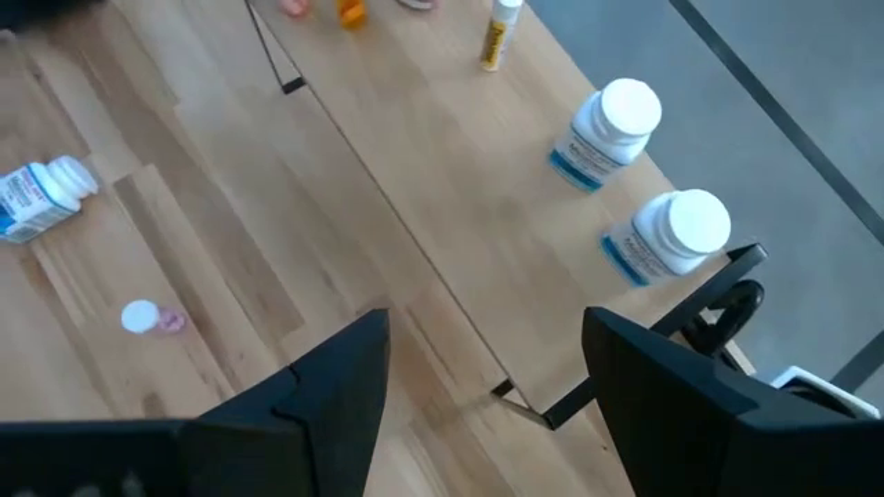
If the photo were rotated 90 degrees clockwise, which would be further right: the white bottle @ (602,142) or the small pink bottle @ (148,318)?
A) the white bottle B) the small pink bottle
Answer:
A
Would a small leftward step of the gripper, as seen by the wrist camera, shrink its side-to-side gap to the white bottle @ (602,142)?
A) yes B) no
Answer:
B
To tow the white bottle @ (602,142) closer to the centre of the photo, which side of it should the rope be tied to, right or left?
A) right B) left
Answer:
B
To get the small pink bottle @ (148,318) closer to the gripper, should someone slide it left or right in the camera image?
A) left B) right
Answer:
B
